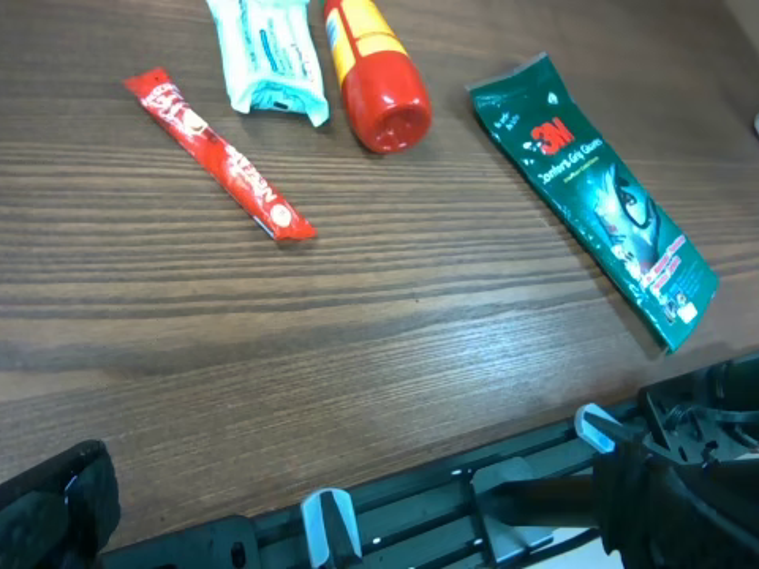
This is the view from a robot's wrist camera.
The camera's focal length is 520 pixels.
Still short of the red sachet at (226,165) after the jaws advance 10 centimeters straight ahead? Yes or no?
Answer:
yes
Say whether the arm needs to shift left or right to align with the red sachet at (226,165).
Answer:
left
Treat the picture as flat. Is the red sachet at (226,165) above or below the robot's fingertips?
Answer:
above
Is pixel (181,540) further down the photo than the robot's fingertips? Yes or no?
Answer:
yes
